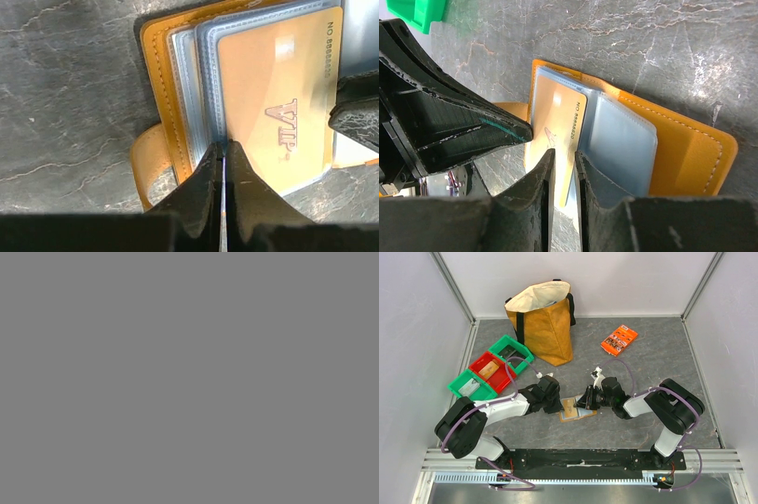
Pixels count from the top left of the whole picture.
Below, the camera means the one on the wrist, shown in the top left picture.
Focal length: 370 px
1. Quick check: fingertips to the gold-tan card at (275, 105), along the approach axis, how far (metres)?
0.015
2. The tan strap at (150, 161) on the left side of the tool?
yes
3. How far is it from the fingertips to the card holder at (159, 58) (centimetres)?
4.7
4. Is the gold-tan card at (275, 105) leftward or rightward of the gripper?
right
